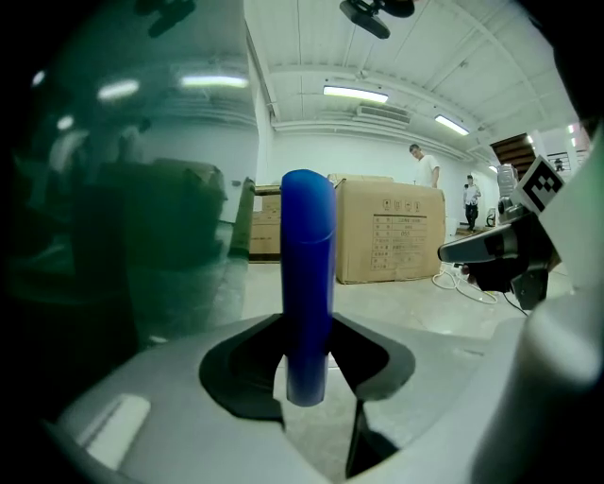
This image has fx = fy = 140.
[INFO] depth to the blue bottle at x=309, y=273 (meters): 0.07
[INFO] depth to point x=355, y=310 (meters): 0.40
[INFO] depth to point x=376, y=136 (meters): 2.86
